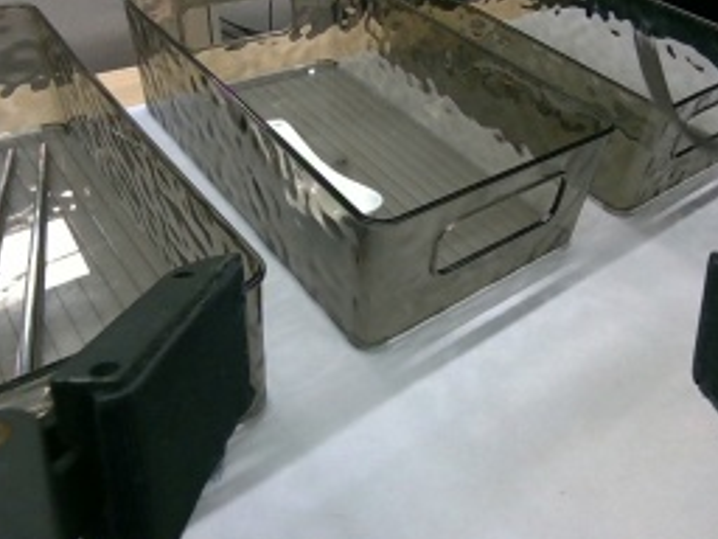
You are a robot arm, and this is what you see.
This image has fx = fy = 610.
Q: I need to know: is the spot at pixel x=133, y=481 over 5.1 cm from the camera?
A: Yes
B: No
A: A
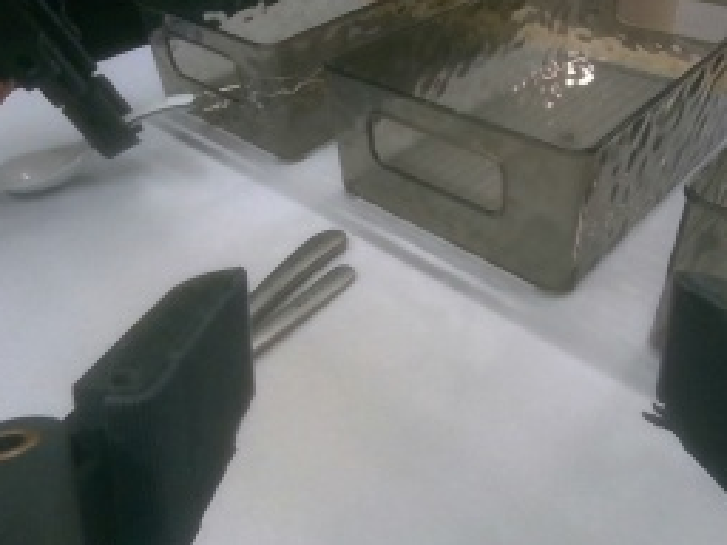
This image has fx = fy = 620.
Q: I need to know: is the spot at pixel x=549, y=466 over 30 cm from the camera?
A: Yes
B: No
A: B
